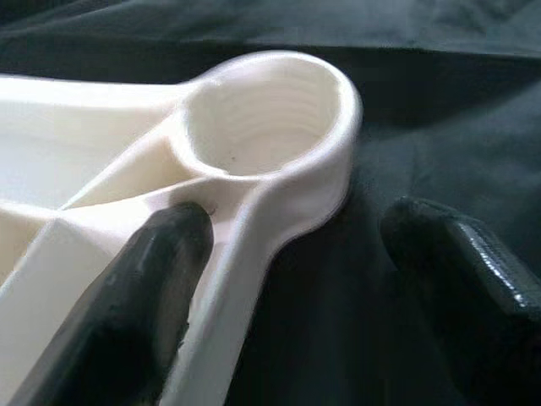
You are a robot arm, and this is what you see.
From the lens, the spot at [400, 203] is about 0.091 m away.
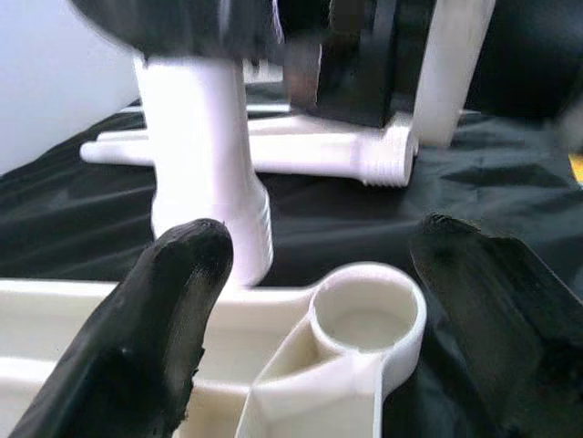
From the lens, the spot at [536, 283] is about 0.063 m away.
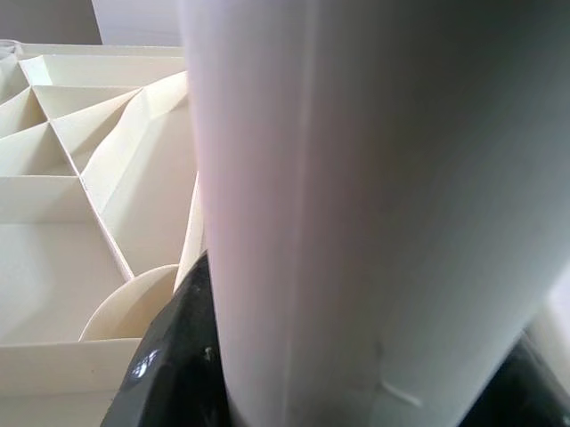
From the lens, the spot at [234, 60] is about 0.046 m away.
